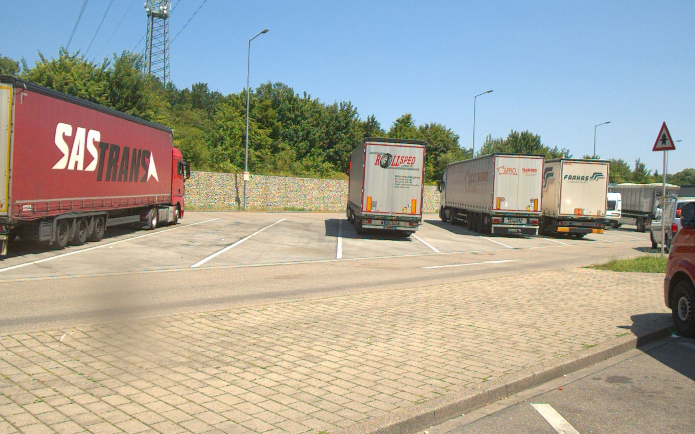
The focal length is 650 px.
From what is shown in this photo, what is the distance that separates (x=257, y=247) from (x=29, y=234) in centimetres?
688

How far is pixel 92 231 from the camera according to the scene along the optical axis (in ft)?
64.4

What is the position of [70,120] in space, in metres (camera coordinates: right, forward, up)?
(-7.54, 17.64, 2.51)

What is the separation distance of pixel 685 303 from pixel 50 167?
14703 mm

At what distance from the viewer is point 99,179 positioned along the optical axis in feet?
64.9

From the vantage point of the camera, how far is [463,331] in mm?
7486

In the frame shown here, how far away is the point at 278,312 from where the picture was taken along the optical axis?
325 inches

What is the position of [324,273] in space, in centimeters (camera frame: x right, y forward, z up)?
(-51, 1435, -120)

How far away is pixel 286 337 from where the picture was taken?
6.74 m

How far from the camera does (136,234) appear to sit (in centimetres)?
2381

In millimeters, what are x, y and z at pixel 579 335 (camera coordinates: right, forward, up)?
(2691, 7472, -1313)

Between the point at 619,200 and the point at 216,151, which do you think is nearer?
the point at 619,200

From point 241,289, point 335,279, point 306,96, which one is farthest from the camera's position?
point 306,96

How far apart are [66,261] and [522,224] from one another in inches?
898

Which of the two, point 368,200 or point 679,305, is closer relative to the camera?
point 679,305

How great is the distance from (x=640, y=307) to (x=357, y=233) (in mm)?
20252

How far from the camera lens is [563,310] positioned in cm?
900

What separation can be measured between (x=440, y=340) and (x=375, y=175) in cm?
1985

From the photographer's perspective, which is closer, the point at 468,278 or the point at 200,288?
the point at 200,288

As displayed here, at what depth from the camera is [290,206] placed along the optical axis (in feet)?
170

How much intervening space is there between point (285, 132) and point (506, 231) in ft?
93.2

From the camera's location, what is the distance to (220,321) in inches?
298

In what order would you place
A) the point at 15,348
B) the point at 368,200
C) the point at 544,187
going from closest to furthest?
the point at 15,348
the point at 368,200
the point at 544,187
